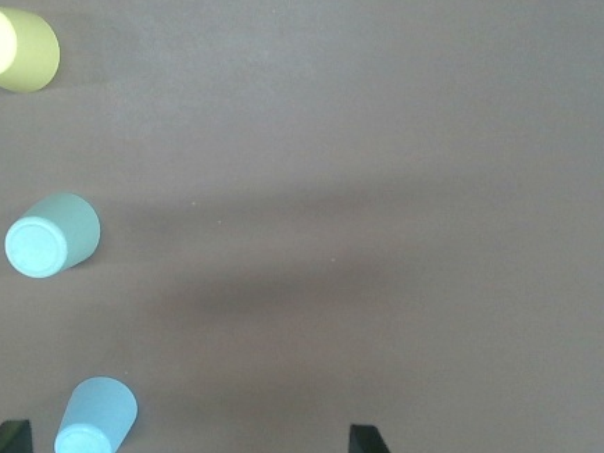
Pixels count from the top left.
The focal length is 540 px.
1. Taking x as the pixel column, increasing rightward, which object would argmax over x return: the blue cup at pixel 103,406 or the yellow cup at pixel 3,45? Format: JSON
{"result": "the blue cup"}
2. To guard the yellow cup at pixel 3,45 against a sideways collision with the blue cup at pixel 103,406, on which side of the yellow cup at pixel 3,45 should a bumper go, right or left? Format: JSON
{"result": "right"}
